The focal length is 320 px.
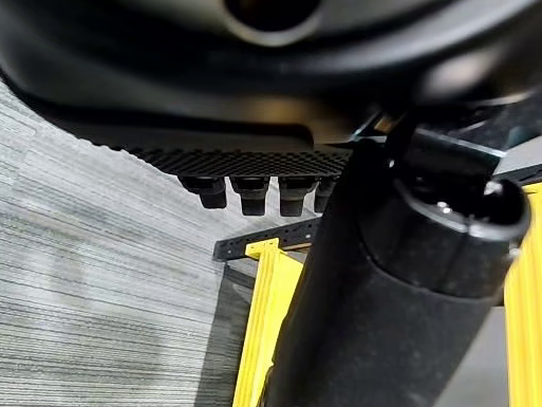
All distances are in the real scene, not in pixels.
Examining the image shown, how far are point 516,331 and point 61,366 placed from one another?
2.060 feet

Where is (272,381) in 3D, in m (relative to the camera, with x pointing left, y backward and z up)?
(0.000, -0.074, -0.043)

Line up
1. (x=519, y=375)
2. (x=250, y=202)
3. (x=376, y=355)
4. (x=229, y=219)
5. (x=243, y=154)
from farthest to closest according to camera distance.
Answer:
(x=229, y=219)
(x=519, y=375)
(x=250, y=202)
(x=243, y=154)
(x=376, y=355)

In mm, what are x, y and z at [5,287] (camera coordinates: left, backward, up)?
(400, -481, -127)

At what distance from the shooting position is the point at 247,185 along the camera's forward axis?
0.140 metres

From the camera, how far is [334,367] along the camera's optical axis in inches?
2.38

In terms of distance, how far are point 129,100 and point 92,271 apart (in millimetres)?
588

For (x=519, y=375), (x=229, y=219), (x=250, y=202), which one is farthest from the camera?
(x=229, y=219)

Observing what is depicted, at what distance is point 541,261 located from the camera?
0.981 feet

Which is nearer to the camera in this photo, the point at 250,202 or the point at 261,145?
the point at 261,145

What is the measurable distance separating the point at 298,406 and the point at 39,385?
605 millimetres

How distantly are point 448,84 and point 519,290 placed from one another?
0.342 m

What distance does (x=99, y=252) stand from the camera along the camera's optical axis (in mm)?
564

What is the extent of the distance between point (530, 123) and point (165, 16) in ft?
0.203

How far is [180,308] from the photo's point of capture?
0.639 m

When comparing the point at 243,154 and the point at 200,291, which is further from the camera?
the point at 200,291

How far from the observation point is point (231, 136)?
6.6 centimetres

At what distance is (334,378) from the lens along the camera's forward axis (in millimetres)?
61

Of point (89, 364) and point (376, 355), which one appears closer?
point (376, 355)

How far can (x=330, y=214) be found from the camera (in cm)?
6.5

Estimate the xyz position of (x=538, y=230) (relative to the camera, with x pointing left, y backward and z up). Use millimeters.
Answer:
(-269, -312, -28)

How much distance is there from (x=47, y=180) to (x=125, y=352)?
1.063ft

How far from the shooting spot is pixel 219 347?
680mm
